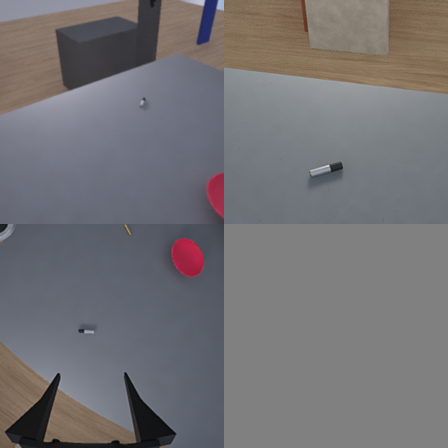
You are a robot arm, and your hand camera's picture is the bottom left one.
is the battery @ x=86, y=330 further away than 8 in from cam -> yep
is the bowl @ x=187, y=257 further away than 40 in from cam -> nope
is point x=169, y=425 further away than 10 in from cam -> yep
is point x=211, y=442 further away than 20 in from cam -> yep
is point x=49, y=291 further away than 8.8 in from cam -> yep
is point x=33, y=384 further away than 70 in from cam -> nope
